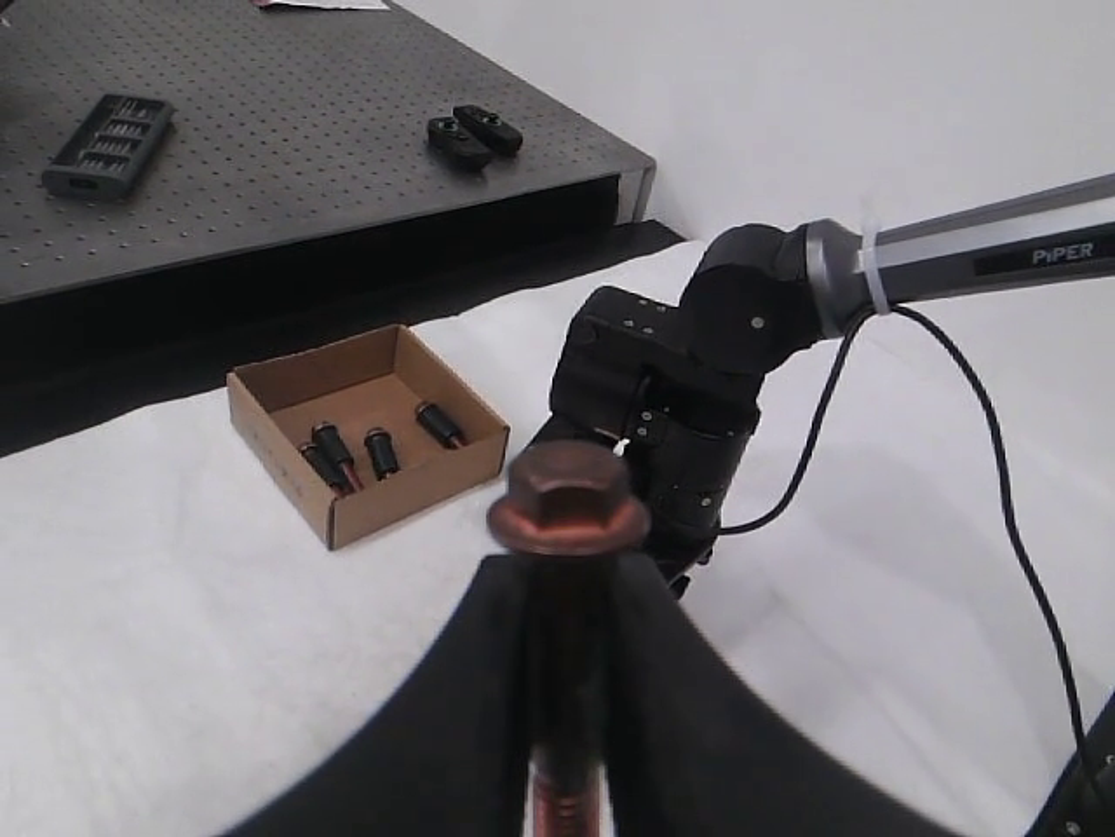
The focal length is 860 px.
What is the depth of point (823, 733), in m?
0.55
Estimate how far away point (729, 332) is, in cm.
41.4
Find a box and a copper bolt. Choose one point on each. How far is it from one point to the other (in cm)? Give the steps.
Box: at (366, 382), depth ≈ 72.8 cm
Copper bolt: at (570, 504), depth ≈ 10.2 cm
Offset across the image ≈ 16.5 cm
Depth offset = 72.8 − 10.2 = 62.6 cm
Straight-line distance = √(offset across the image² + depth offset²) = √(16.5² + 62.6²) = 64.7 cm
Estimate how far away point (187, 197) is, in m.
0.79
